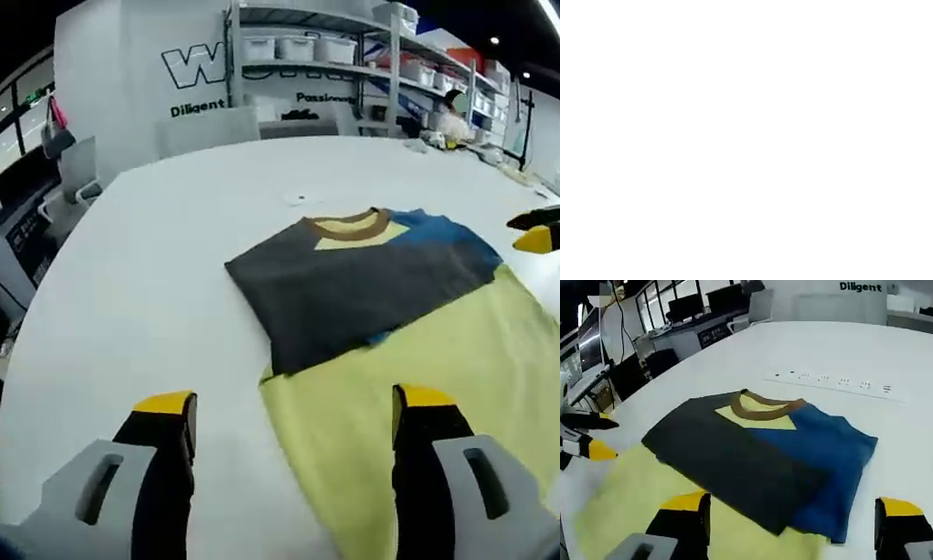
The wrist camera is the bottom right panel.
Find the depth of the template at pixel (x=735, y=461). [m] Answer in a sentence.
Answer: The estimated depth of the template at pixel (x=735, y=461) from the camera is 0.237 m.
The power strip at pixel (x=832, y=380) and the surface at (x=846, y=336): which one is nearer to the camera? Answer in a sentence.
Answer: In this photo, of the power strip at pixel (x=832, y=380) and the surface at (x=846, y=336), the one closer to the camera is the power strip at pixel (x=832, y=380).
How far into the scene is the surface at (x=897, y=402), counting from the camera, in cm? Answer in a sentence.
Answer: The surface at (x=897, y=402) has a depth from the camera of 24.0 cm.
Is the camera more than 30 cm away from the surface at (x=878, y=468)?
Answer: No
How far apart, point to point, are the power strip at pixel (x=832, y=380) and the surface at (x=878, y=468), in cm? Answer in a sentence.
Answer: The estimated distance from the surface at (x=878, y=468) to the power strip at pixel (x=832, y=380) is 21.4 cm.
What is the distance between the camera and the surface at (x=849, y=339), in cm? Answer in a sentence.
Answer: In this image, the depth of the surface at (x=849, y=339) is roughly 51.8 cm.
